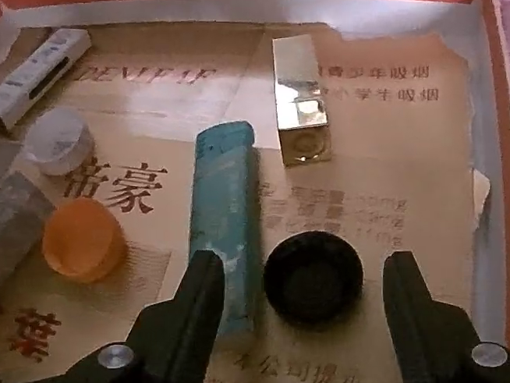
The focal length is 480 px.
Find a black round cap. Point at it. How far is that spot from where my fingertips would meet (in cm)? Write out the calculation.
Where the fingertips would meet: pixel (311, 271), depth ≈ 12.9 cm
Black round cap: pixel (313, 274), depth ≈ 14.2 cm
Forward = object depth - fingertip depth = 14.2 - 12.9 = 1.3 cm
Right of the fingertips ≈ 0.1 cm
Down from the fingertips ≈ 0.5 cm
Total distance = √(forward² + right² + down²) = √(1.3² + 0.1² + 0.5²) = 1.4 cm
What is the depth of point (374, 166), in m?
0.18
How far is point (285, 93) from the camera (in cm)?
18.4
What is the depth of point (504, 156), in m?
0.15
